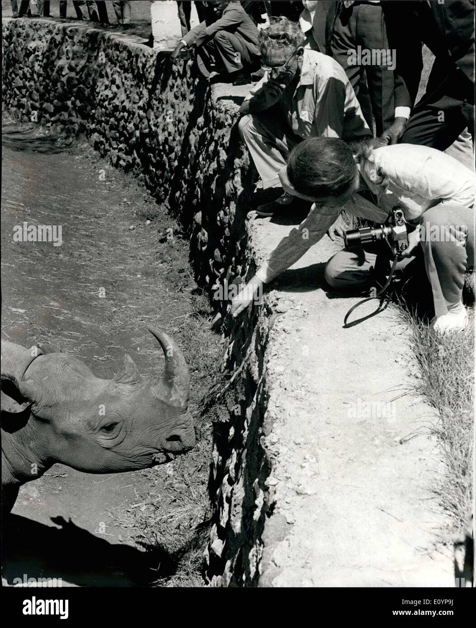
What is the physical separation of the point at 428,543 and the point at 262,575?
0.66 meters

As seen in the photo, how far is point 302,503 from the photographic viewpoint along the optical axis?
3295mm

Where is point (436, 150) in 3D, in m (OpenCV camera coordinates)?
(1.11, -0.91, 4.31)

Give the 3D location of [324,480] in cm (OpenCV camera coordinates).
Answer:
(38, 74, 340)

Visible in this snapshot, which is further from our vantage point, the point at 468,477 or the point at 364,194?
the point at 364,194

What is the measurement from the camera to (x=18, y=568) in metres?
4.92

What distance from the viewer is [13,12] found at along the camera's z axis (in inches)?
650

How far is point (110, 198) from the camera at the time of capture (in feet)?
36.9

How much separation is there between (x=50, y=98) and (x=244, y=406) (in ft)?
36.0

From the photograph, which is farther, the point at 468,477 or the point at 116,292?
the point at 116,292

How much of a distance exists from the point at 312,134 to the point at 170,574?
311cm

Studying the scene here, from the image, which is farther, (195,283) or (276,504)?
(195,283)

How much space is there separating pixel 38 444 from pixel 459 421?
2.06 meters

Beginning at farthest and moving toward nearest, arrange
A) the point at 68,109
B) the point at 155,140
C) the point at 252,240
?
the point at 68,109 → the point at 155,140 → the point at 252,240

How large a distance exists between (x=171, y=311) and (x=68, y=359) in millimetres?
4163

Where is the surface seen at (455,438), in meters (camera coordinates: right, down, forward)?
(1.00, 0.57, 3.54)

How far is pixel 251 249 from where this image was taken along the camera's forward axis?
5.59 m

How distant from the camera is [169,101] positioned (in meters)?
10.4

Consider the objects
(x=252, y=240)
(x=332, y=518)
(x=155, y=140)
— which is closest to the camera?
(x=332, y=518)

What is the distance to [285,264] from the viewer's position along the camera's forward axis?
184 inches

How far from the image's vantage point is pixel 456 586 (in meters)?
2.92

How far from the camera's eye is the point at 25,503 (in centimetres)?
546

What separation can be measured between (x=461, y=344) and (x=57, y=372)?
213cm
